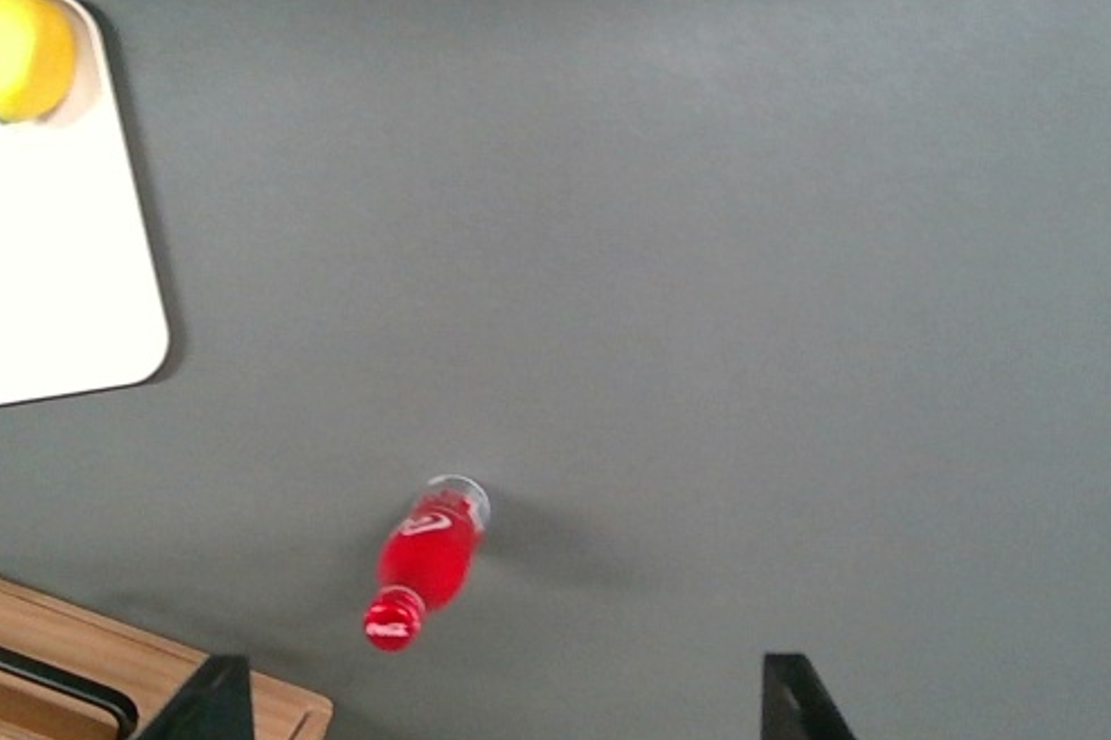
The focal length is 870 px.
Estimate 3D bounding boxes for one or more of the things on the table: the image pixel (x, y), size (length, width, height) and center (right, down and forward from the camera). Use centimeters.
- red bottle: [423, 563]; [5.8, 4.7, 16.9]; [-7.5, 10.9, 54.4] cm

